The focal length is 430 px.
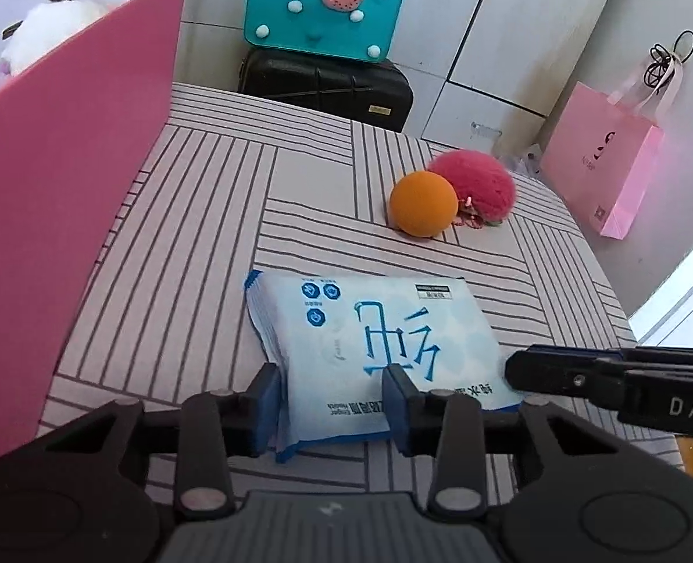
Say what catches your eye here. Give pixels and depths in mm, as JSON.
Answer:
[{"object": "fuzzy pink pouch", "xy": [474, 185], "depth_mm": 285}, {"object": "wipes pack", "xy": [372, 339], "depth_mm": 182}, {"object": "white plush toy", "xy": [47, 34], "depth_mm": 162}, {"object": "striped cushion", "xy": [210, 217], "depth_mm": 224}]

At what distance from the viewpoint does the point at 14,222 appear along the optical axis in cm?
9.3

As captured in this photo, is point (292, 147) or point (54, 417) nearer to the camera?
point (54, 417)

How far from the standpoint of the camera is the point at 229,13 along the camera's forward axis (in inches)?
33.32

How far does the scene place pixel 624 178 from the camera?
0.73 metres

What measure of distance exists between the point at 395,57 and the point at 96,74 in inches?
39.55

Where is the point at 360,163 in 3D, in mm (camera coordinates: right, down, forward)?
(10, -86, 310)

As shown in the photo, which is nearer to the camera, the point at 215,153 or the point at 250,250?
the point at 250,250

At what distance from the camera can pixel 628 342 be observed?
275mm

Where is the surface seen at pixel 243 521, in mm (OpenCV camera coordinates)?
(-14, 34, 53)

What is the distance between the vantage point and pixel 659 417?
0.11 metres

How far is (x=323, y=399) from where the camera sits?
15.8 centimetres

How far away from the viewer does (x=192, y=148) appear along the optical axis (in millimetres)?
261

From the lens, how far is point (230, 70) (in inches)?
37.82

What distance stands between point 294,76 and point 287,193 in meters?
0.62

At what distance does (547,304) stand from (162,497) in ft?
0.82

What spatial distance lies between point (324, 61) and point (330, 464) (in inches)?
32.57

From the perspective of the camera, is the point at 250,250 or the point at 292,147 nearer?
the point at 250,250
